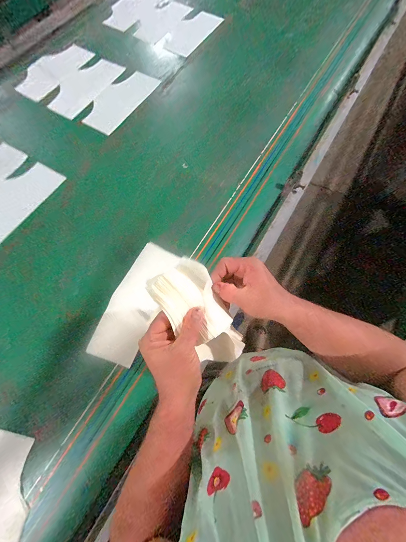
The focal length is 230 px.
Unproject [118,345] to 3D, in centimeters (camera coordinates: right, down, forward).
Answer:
(-21.0, 18.6, 56.8)

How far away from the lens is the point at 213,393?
0.417 metres

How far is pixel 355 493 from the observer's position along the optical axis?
193 mm

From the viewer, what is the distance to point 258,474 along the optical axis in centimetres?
23.5

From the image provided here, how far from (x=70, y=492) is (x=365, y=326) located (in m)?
0.691

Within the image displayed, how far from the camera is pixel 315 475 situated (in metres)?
0.220

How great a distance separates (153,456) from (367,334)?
14.26 inches

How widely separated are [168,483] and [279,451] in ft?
0.487

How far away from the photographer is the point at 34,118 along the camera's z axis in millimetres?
846

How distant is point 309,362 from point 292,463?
18.2 centimetres

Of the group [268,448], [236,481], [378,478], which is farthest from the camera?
[268,448]

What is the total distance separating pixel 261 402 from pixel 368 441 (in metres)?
0.131

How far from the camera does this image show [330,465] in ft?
0.729

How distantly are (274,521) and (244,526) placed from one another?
29 mm

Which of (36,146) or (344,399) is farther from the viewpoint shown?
(36,146)

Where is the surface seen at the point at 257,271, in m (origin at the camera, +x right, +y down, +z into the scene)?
(0.079, 0.001, 0.332)

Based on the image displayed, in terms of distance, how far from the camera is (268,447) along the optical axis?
10.33 inches

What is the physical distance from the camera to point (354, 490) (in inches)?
7.65

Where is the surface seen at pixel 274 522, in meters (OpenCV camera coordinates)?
(0.060, 0.213, 0.192)

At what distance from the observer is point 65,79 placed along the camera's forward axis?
898 millimetres

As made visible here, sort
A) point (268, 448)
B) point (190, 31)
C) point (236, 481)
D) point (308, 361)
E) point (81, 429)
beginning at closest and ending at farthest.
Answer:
point (236, 481)
point (268, 448)
point (308, 361)
point (81, 429)
point (190, 31)

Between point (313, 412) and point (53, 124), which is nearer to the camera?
point (313, 412)

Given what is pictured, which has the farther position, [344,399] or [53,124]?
[53,124]
